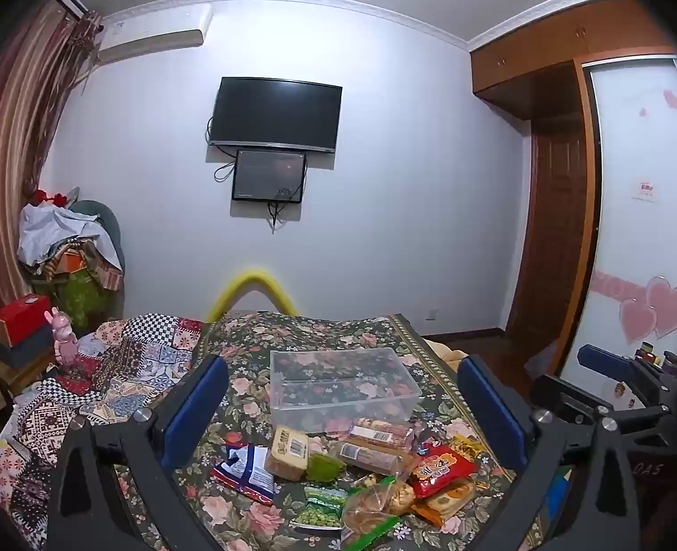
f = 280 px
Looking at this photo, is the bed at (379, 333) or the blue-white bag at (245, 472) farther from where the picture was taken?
the bed
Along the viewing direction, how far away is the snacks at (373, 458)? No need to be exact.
0.3 metres
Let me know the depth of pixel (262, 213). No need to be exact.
1.5 metres
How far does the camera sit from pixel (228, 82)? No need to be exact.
1.2 metres
